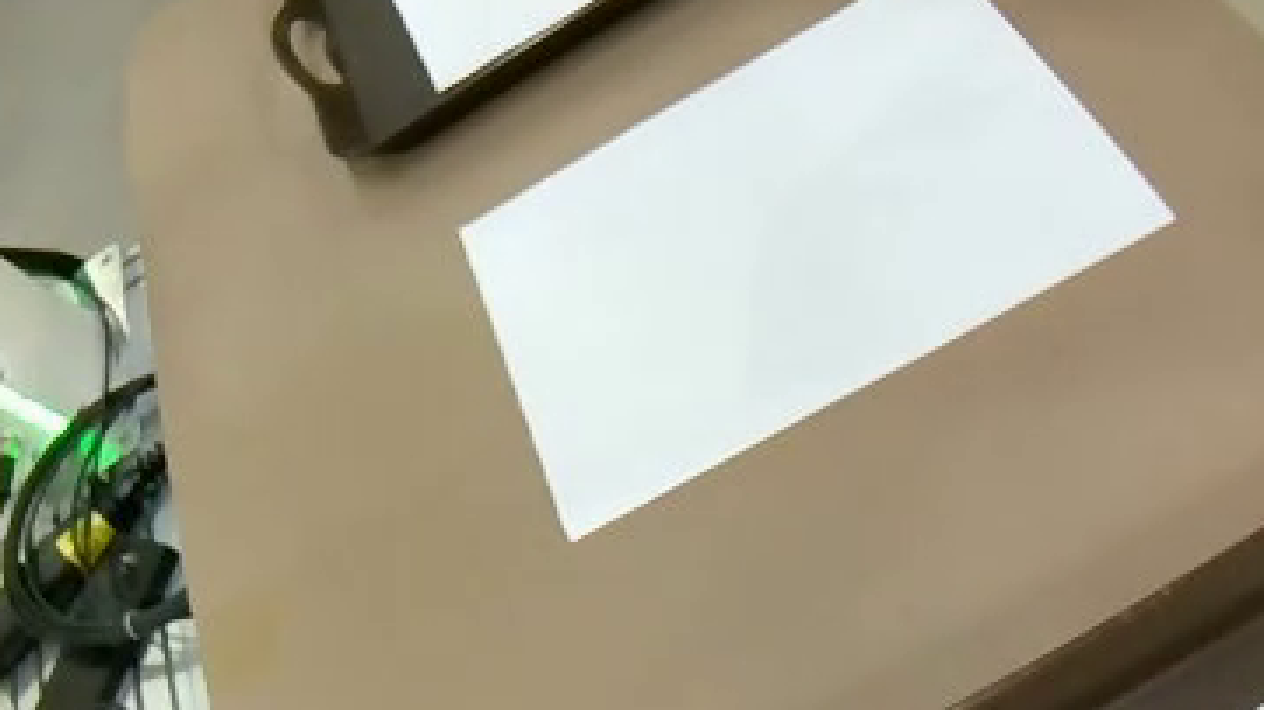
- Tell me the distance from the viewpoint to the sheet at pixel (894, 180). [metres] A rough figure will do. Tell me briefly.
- The estimated depth of the sheet at pixel (894, 180) from the camera is 0.56 metres.
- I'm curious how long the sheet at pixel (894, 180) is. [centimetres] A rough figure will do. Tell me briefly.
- The real-world length of the sheet at pixel (894, 180) comes to approximately 29 centimetres.
